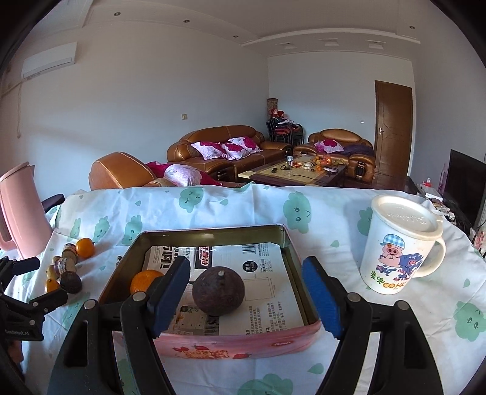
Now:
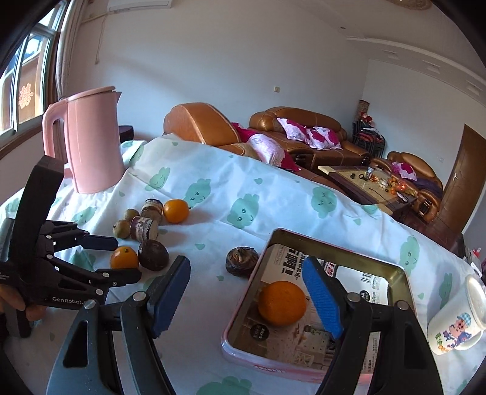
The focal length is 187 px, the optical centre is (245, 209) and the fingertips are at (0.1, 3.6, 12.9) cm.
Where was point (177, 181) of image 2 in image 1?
[86, 226]
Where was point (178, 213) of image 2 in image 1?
[86, 248]
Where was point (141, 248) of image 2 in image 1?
[60, 278]
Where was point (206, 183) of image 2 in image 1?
[105, 220]
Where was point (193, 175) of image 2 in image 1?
[95, 218]
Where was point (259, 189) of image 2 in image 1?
[140, 209]
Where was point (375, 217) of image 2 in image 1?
[245, 191]
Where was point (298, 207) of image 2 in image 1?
[170, 211]
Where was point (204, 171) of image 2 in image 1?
[103, 211]
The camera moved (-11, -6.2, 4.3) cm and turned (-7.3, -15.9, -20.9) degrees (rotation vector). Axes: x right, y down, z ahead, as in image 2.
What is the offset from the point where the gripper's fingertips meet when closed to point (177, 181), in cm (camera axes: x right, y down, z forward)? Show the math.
Same point in image 1: (86, 226)
Lens distortion: too large to triangulate
Depth by eye ≈ 33.3 cm
Right of the camera ≈ -12.7 cm
Down from the camera ≈ -5.2 cm
Offset = (right, down, depth) − fingertips = (-12.7, -5.2, 33.3) − (0.1, 3.6, 12.9) = (-12.8, -8.8, 20.4) cm
Between the fingers? no
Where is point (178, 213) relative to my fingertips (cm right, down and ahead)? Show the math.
Same point in image 1: (86, 248)
Lens distortion: too large to triangulate
Depth by eye ≈ 25.8 cm
Right of the camera ≈ -9.6 cm
Down from the camera ≈ 0.5 cm
Offset = (right, down, depth) − fingertips = (-9.6, 0.5, 25.8) − (0.1, 3.6, 12.9) = (-9.7, -3.1, 12.9) cm
Between the fingers? no
